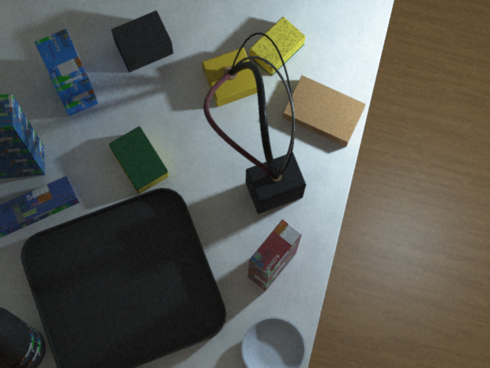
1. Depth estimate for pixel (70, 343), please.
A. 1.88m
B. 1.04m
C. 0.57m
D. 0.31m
A. 1.88m
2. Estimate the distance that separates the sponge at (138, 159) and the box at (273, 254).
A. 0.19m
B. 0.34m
B. 0.34m
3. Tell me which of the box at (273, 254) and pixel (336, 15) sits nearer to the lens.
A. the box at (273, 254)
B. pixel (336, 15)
A. the box at (273, 254)
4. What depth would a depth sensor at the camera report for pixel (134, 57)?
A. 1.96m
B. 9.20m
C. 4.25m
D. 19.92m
A. 1.96m
